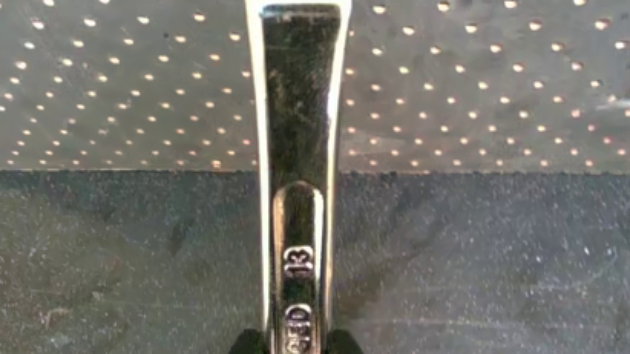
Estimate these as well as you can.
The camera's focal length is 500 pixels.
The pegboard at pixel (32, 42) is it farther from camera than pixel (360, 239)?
No
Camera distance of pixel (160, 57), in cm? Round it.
24 centimeters
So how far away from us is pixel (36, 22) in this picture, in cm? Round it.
22 centimeters
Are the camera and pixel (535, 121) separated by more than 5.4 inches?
Yes
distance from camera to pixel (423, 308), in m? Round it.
0.30 meters
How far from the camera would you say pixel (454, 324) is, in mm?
296 millimeters
